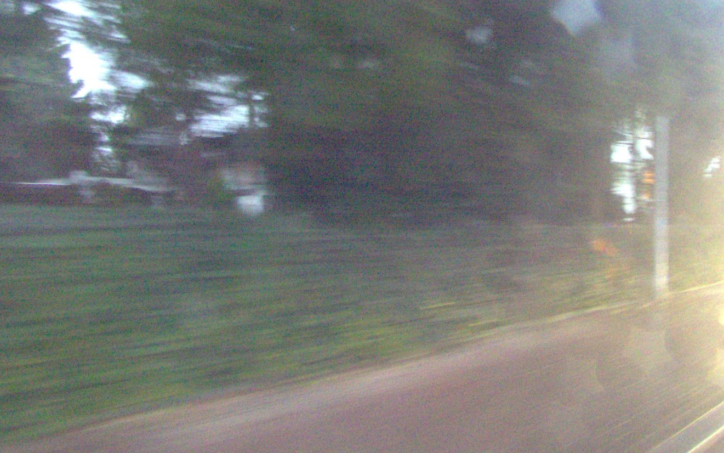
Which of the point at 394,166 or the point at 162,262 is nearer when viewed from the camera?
the point at 162,262

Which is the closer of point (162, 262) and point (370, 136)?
point (162, 262)

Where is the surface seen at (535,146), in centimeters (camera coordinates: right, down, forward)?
(185, -81, 571)

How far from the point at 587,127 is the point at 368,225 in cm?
324

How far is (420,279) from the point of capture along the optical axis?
5.27 metres

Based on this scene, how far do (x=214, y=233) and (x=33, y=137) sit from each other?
238 inches

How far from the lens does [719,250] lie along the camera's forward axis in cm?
1074

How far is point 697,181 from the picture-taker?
32.6 ft

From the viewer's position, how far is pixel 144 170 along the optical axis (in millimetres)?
9451

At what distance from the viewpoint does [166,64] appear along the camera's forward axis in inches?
122

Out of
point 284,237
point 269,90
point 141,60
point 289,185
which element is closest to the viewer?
point 141,60

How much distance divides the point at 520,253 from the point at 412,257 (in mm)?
1833

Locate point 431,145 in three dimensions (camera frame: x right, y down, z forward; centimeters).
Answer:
(67, -75, 521)

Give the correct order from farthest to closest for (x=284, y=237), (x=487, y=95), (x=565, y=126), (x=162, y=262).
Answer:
(x=565, y=126) > (x=487, y=95) > (x=284, y=237) > (x=162, y=262)

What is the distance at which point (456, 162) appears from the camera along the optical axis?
526 cm

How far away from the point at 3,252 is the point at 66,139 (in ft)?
21.9

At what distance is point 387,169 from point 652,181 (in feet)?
25.7

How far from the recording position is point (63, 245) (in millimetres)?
3322

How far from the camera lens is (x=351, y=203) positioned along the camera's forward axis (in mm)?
4755

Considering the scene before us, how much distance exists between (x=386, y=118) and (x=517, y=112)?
1386 millimetres

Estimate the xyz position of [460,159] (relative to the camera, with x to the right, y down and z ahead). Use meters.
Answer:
(0.98, -0.65, 5.41)

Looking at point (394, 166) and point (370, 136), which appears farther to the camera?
point (370, 136)

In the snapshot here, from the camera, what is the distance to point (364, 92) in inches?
162
